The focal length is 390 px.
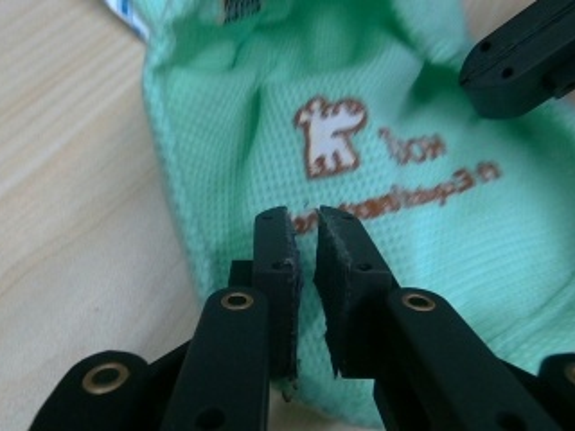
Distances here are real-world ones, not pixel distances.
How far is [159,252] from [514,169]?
0.379 feet

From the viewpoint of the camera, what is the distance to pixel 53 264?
11.4cm

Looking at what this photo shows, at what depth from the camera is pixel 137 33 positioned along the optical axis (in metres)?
0.157

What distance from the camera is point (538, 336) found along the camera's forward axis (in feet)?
0.324

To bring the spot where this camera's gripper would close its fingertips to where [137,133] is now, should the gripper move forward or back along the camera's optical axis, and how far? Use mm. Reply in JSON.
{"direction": "forward", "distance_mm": 23}

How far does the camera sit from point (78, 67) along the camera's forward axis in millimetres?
147

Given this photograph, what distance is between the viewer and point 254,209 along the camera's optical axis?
99mm

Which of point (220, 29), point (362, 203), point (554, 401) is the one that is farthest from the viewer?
point (220, 29)

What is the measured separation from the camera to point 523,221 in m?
0.117

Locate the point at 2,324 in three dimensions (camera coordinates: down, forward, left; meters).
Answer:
(0.031, 0.105, 0.080)

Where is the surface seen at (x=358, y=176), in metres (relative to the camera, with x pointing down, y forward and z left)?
(-0.010, 0.099, -0.018)

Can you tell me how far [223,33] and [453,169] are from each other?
83mm

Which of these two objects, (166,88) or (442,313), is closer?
(442,313)

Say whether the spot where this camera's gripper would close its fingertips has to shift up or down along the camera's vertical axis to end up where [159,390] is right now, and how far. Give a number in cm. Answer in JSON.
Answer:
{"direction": "down", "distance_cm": 2.0}

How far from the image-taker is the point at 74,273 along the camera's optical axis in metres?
0.113

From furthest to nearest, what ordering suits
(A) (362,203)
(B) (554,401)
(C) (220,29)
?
(C) (220,29) > (A) (362,203) > (B) (554,401)

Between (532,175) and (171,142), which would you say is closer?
(171,142)

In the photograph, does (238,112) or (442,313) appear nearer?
(442,313)

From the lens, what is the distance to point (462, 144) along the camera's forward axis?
0.134 m

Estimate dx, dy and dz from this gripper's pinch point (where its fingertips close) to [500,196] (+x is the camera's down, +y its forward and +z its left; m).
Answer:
(-0.013, 0.006, -0.060)

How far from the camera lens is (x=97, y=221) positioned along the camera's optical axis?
0.397ft

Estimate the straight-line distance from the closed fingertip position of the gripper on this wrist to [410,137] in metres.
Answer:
0.044

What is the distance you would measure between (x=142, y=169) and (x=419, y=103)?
0.096 metres

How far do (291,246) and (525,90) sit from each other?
0.295ft

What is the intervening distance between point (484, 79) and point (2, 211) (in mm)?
156

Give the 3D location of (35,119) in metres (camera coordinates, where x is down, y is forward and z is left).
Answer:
(-0.035, 0.135, 0.091)

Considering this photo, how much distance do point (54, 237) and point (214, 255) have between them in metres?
0.057
